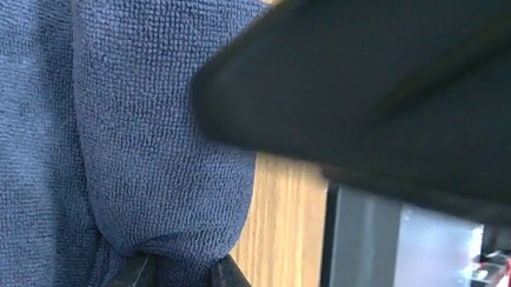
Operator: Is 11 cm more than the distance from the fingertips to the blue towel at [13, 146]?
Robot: yes
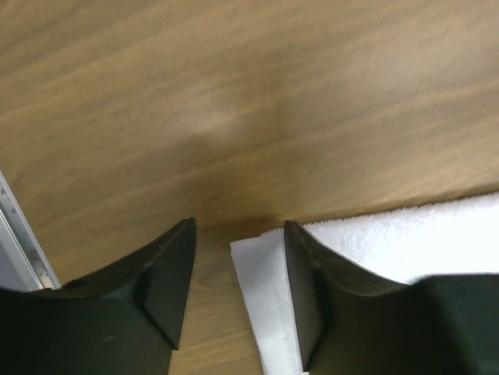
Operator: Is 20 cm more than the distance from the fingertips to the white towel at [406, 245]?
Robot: yes
